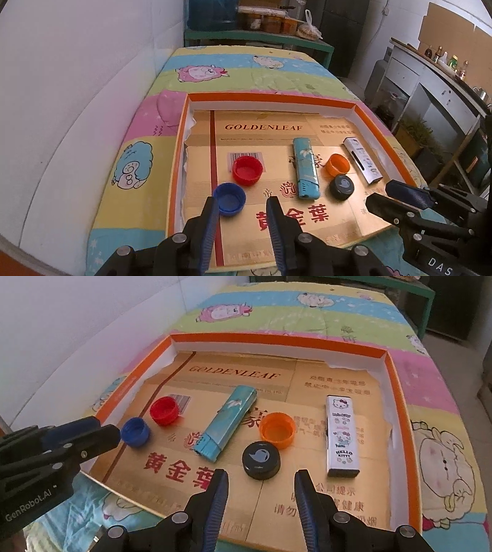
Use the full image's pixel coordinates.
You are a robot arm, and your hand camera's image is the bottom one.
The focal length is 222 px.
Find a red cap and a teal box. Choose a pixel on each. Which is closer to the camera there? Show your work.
Red cap: pixel (164, 410), depth ≈ 21.5 cm
Teal box: pixel (228, 422), depth ≈ 19.1 cm
Compare the depths: 19.1 < 21.5
Answer: teal box
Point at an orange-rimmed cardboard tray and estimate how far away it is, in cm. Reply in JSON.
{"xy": [399, 402], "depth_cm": 17.8}
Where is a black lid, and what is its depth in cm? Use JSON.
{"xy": [260, 460], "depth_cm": 16.6}
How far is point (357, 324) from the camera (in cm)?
35.1
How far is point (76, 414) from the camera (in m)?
0.239
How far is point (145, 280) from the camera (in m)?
0.317
